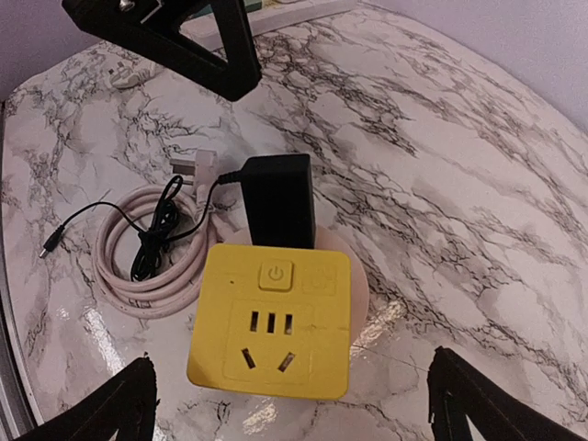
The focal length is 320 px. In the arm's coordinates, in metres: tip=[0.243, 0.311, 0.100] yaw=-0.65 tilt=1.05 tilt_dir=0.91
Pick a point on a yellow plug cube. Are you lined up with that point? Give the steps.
Yellow plug cube: pixel (270, 335)
Where the gripper would land if it went straight down: (289, 380)
Offset right in the image: about -0.006 m
Offset up in the image: about 0.017 m
Image right, in the arm's axes = (cos(yaw), sin(yaw)) = (cos(-0.65), sin(-0.65)) = (0.796, -0.605)
Image up, in the arm's axes = (-sin(yaw), cos(yaw)) = (0.605, 0.796)
Move = offset right * image right + offset up * image up = -0.006 * (0.796, -0.605) + 0.017 * (0.605, 0.796) = (0.006, 0.017) m
Target = tip + move = (0.243, 0.311) + (0.006, 0.017) = (0.249, 0.328) m
Length of the move = sqrt(0.006^2 + 0.017^2) = 0.018 m
Lined up (within 0.02 m)? 0.018 < 0.02, so yes
